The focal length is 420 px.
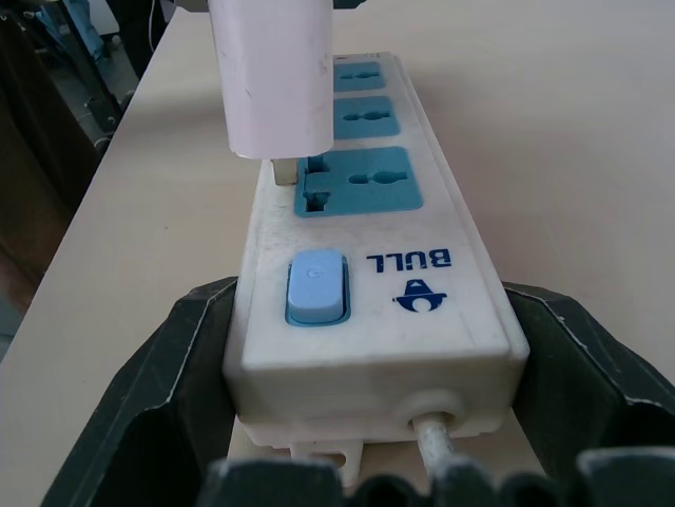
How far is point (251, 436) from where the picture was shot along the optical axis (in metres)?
0.080

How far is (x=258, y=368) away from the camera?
2.76 inches

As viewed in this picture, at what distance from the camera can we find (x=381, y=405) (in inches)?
3.01

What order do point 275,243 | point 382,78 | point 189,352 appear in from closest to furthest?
point 189,352 → point 275,243 → point 382,78

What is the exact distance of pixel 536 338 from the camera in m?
0.071

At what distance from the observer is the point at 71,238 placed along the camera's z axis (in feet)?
0.552

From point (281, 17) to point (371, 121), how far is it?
0.065 meters

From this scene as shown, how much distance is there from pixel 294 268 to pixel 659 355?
0.332 feet

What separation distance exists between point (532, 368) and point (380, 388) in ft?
0.088

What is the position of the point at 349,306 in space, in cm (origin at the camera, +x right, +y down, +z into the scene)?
(0.3, 1.0, 7.8)

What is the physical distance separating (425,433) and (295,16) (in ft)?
0.254

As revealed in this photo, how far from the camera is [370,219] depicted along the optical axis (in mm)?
94

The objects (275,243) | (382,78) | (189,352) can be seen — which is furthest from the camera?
(382,78)

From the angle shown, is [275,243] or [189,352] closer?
[189,352]

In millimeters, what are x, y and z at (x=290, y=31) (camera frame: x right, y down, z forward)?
(-7, -39, 72)

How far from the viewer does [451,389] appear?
74mm

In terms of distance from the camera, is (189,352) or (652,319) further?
(652,319)

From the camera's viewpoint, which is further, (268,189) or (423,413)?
(268,189)

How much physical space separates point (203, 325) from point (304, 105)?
0.148 ft

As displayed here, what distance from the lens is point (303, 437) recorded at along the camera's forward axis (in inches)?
3.24

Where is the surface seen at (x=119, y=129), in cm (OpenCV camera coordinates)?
(-12.4, -7.2, 24.0)

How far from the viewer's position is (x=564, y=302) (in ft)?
0.236

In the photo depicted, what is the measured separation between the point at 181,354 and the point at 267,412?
0.89 inches
